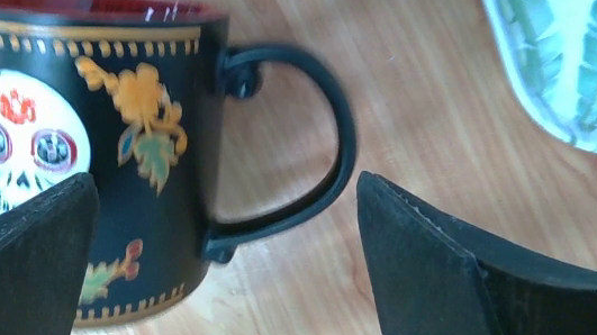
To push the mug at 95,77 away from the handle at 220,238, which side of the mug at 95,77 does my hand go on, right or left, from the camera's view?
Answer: right
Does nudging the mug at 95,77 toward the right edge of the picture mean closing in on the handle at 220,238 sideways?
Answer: yes
